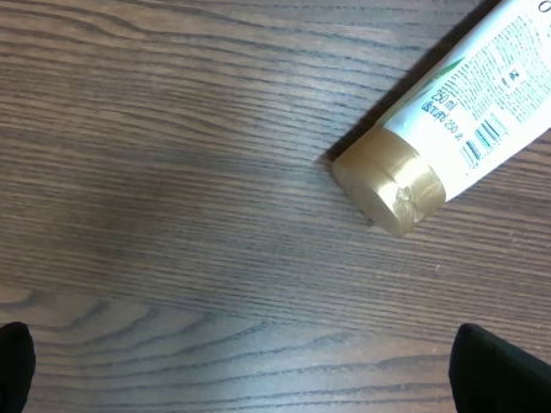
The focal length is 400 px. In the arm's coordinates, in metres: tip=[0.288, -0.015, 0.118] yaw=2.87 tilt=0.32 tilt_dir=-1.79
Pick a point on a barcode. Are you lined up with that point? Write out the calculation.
Barcode: pixel (478, 147)
Where the gripper would land: (239, 233)
Gap right in the image ≈ 0.103 m
Gap up in the image ≈ 0.048 m
Image right, in the arm's axes = (cos(yaw), sin(yaw)) = (cos(2.87), sin(2.87)) = (-0.963, 0.268)
Image up, in the arm's axes = (-sin(yaw), cos(yaw)) = (-0.268, -0.963)
Move = gap right × image right + gap up × image up = 0.103 × (-0.963, 0.268) + 0.048 × (-0.268, -0.963) = (-0.112, -0.019) m
New position = tip + move = (0.288, -0.015) + (-0.112, -0.019) = (0.176, -0.034) m
Length of the move = √((-0.112)² + (-0.019)²) = 0.114 m
Lined up (within 0.02 m)? 0.114 ≥ 0.02, so no
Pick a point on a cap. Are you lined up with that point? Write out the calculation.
Cap: pixel (386, 178)
Where the gripper would land: (239, 233)
Gap right in the image ≈ 0.064 m
Gap up in the image ≈ 0.035 m
Image right, in the arm's axes = (cos(yaw), sin(yaw)) = (cos(2.87), sin(2.87)) = (-0.963, 0.268)
Image up, in the arm's axes = (-sin(yaw), cos(yaw)) = (-0.268, -0.963)
Move = gap right × image right + gap up × image up = 0.064 × (-0.963, 0.268) + 0.035 × (-0.268, -0.963) = (-0.071, -0.017) m
New position = tip + move = (0.288, -0.015) + (-0.071, -0.017) = (0.217, -0.032) m
Length of the move = √((-0.071)² + (-0.017)²) = 0.073 m
Lined up (within 0.02 m)? 0.073 ≥ 0.02, so no
